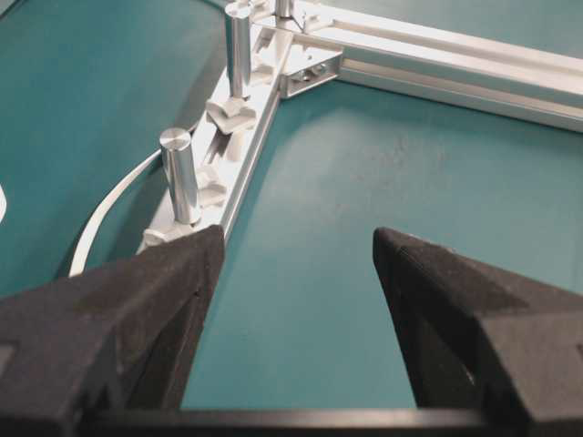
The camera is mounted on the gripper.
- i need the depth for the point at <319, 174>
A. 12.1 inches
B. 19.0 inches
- A. 12.1 inches
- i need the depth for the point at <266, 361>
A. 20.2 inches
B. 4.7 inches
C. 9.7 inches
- C. 9.7 inches
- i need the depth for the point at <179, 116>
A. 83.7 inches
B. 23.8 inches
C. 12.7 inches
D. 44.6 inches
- C. 12.7 inches
